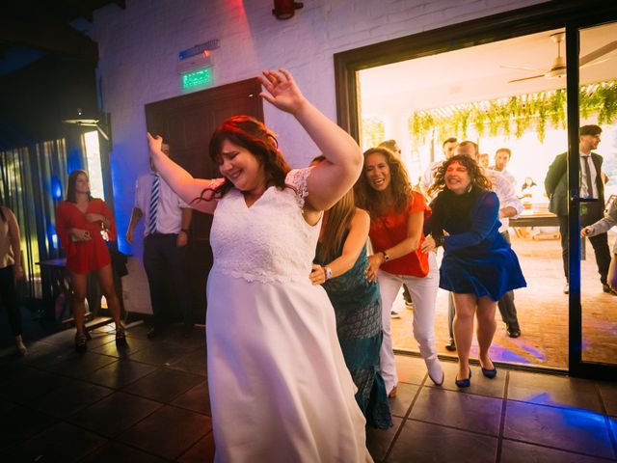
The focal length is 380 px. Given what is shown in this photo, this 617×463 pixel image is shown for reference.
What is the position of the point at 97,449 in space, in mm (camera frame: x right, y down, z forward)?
(-1217, 1261, 2166)

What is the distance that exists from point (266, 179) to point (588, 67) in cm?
334

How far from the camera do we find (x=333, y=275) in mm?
1826

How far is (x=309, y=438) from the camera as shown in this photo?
1.32 metres

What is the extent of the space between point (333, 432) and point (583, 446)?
1.51 meters

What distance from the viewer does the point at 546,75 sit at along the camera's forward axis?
5098 millimetres

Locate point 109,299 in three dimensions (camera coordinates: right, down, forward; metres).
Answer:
(-2.04, 0.70, 3.85)

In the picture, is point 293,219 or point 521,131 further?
point 521,131

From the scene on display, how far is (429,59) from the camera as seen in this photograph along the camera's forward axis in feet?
18.1

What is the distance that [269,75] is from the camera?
113 cm

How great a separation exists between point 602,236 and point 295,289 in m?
4.01

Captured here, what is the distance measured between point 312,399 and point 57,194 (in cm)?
513

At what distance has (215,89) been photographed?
3.71 metres

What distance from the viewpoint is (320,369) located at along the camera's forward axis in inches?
54.6

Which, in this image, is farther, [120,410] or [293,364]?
[120,410]

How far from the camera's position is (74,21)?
4.62 m

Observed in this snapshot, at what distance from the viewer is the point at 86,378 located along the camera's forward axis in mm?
3080

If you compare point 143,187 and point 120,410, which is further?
point 143,187

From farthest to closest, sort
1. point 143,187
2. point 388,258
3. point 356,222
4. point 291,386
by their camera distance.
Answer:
point 143,187, point 388,258, point 356,222, point 291,386

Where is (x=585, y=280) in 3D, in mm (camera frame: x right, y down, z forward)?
(3770, 662, 5102)

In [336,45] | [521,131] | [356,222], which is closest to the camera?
[356,222]

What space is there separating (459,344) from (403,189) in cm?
120

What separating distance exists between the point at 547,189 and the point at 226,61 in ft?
12.4
